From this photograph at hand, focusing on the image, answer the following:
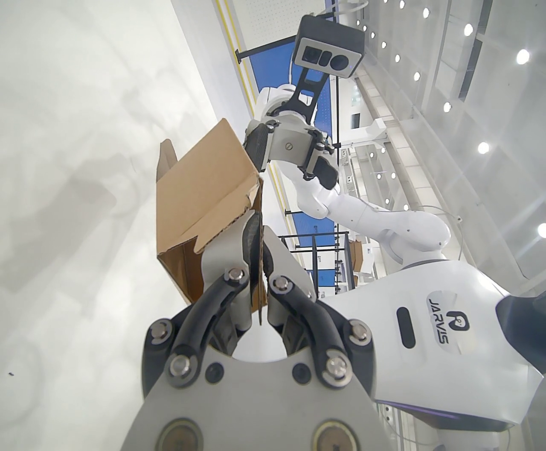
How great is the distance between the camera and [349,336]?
0.070 meters

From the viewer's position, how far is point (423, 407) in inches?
11.79

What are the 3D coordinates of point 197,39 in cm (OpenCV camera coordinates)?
(-54.7, -164.9, 167.6)

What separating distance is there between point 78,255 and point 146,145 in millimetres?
196

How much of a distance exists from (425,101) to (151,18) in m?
5.981

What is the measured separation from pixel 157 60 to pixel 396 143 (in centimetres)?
613.8

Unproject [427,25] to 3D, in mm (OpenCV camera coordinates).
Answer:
(3329, -4070, 3589)

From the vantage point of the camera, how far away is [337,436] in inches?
1.77

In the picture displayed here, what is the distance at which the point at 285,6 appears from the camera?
2.025 m

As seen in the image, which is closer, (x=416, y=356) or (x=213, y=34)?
(x=416, y=356)

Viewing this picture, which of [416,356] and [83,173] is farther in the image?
[416,356]

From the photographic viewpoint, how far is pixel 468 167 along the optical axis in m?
3.560

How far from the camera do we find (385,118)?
5.221 meters

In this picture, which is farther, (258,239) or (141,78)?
(141,78)

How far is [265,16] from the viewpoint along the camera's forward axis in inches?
83.34

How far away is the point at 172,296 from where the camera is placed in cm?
36.0

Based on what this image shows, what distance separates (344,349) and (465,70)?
5480 millimetres
